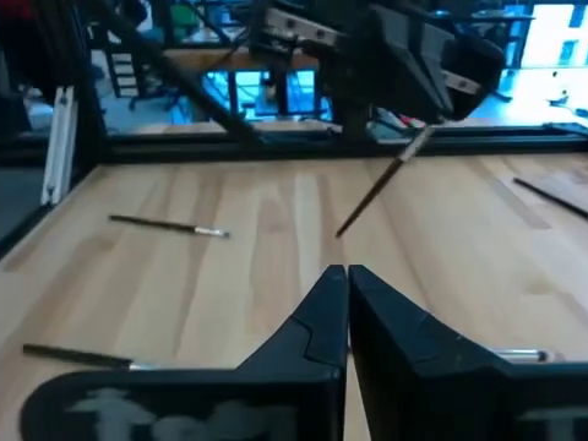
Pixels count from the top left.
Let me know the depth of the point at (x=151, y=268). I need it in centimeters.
36.1 centimeters
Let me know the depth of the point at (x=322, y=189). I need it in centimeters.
48.7 centimeters
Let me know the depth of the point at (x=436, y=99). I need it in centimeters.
24.0 centimeters
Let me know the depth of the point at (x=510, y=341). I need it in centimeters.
27.3 centimeters
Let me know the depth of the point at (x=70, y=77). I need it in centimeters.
50.4 centimeters
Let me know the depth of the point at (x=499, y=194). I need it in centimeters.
46.2 centimeters
